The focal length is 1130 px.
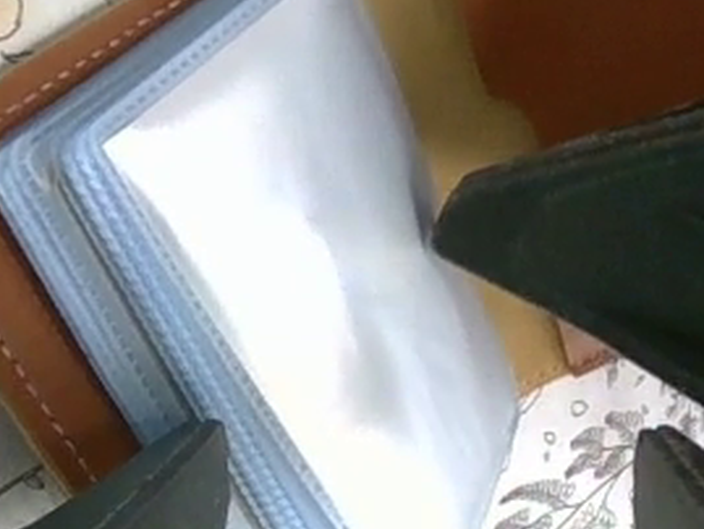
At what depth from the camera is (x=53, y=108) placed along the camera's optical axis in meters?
0.137

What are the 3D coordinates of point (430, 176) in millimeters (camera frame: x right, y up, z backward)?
(13, 14, -187)

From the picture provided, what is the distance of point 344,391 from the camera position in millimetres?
161

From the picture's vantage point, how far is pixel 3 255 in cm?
13.4

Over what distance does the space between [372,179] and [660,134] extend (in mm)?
43

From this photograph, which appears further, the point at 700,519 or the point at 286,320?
the point at 286,320

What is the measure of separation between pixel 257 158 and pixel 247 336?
0.023 m

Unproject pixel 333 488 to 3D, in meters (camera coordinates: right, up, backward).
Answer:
(-0.002, -0.031, -0.156)

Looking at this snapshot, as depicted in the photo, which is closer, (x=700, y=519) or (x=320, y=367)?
(x=700, y=519)

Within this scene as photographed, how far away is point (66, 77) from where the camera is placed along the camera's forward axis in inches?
5.55

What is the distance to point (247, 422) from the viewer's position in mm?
149

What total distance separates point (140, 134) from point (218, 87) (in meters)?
0.015

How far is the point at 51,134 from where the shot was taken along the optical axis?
0.132 metres

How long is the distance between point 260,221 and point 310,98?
0.021 meters

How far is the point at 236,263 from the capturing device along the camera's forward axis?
14.6 cm

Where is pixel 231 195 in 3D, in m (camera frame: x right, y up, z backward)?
(-0.015, 0.009, -0.146)

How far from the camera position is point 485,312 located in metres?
0.200

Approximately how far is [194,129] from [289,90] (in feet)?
0.063

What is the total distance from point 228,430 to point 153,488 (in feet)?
0.102

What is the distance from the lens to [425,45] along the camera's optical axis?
0.606 feet
